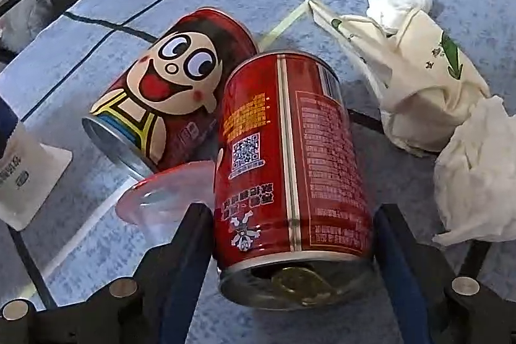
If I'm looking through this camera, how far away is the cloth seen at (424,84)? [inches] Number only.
4.9

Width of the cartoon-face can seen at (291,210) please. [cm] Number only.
4.6

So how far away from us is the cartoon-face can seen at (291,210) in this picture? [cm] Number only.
10.0

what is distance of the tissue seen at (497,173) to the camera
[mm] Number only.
105

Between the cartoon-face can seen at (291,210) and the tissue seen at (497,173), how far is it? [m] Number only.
0.065

